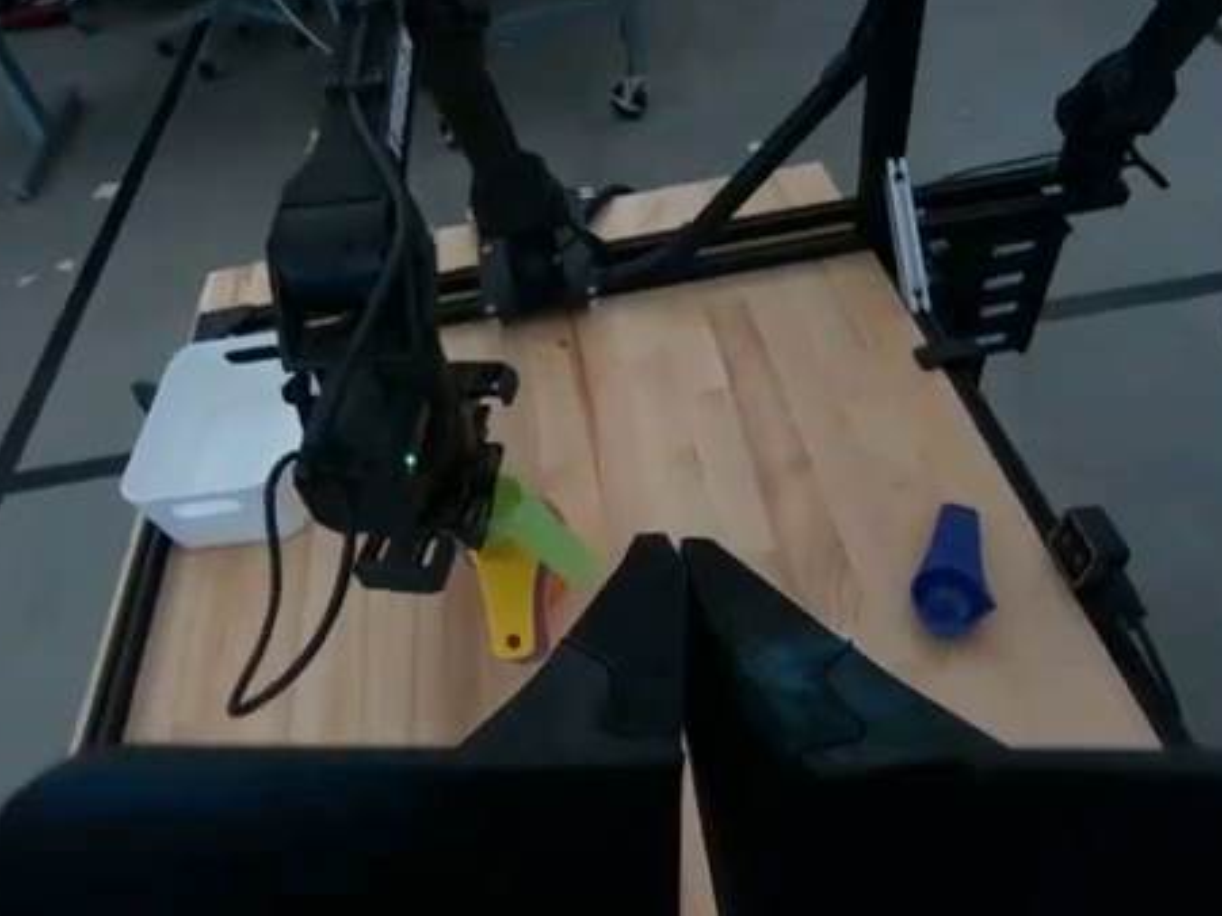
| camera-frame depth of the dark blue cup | 650 mm. |
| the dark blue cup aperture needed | 51 mm. |
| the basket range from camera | 743 mm. |
